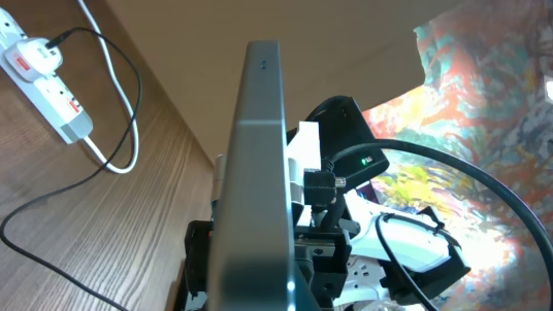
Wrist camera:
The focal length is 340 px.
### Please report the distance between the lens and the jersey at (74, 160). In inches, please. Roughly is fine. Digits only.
not in this picture

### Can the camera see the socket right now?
yes

